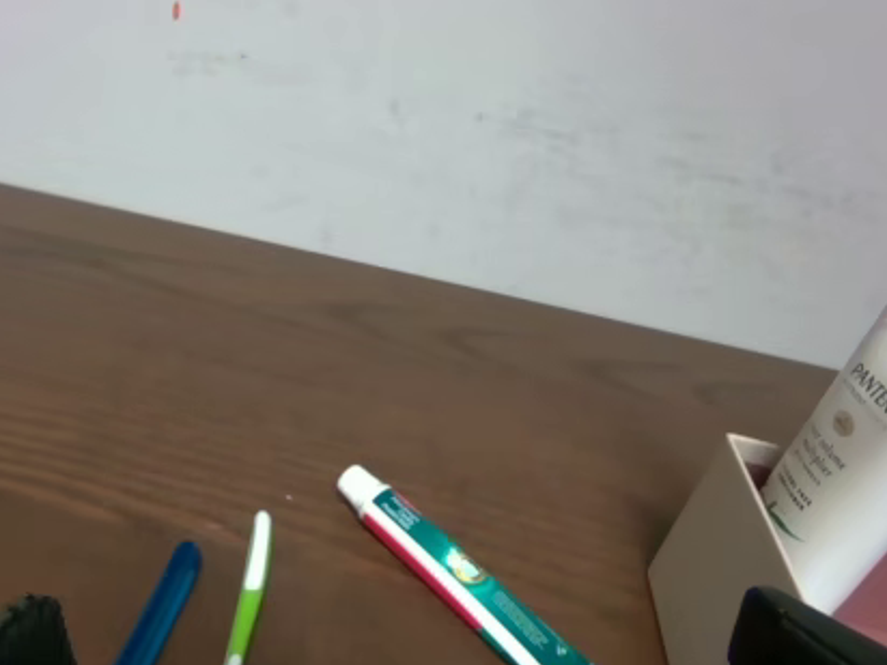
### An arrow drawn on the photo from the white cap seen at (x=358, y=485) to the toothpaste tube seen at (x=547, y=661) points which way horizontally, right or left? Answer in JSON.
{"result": "right"}

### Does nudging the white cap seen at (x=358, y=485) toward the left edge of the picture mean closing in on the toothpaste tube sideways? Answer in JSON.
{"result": "no"}

